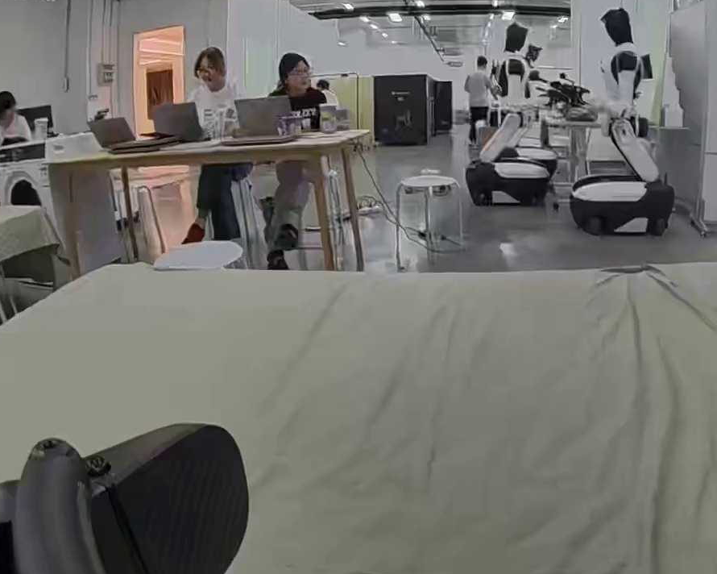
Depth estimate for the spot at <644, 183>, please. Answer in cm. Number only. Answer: 254.6
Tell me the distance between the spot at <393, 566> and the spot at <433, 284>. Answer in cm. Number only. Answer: 73.9
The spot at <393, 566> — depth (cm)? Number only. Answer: 41.9
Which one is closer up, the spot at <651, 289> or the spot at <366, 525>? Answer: spot at <366, 525>
